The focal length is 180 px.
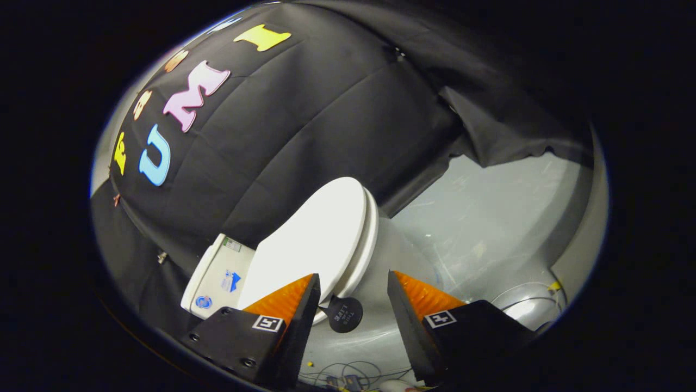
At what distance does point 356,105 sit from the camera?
1.979 feet

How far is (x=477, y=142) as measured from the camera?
0.669m

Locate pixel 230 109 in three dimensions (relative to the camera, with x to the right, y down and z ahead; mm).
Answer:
(-492, -434, 491)

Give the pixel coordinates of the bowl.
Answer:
(364, 252)

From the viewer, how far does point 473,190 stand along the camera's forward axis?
2.009 feet

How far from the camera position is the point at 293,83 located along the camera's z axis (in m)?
0.504

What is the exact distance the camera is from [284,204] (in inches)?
29.27

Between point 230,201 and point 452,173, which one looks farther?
point 452,173

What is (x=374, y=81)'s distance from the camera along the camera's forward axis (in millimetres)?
558

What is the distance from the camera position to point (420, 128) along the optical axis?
0.705 metres

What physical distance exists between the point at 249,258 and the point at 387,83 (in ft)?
3.107

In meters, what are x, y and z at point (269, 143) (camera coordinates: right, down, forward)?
(-0.325, -0.268, 0.608)

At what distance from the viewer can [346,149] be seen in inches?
27.13

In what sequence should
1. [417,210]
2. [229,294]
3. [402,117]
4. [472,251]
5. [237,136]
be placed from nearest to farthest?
[229,294] < [472,251] < [237,136] < [402,117] < [417,210]

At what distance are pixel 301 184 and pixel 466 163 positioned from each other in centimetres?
80.1

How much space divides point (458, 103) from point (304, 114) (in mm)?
674

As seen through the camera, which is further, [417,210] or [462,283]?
[417,210]

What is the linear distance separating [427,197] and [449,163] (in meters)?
0.283
